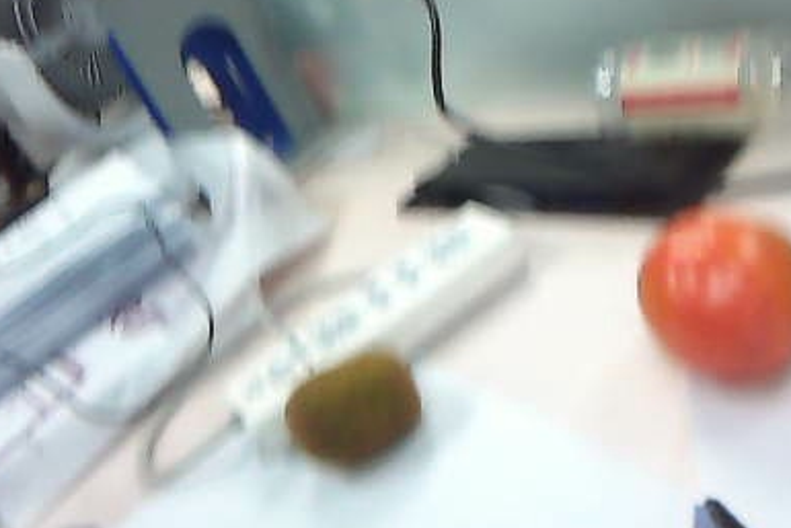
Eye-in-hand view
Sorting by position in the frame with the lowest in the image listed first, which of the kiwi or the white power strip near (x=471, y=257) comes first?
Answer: the kiwi
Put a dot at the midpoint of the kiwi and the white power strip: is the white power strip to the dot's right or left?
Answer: right
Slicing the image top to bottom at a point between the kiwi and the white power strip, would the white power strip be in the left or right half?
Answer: right
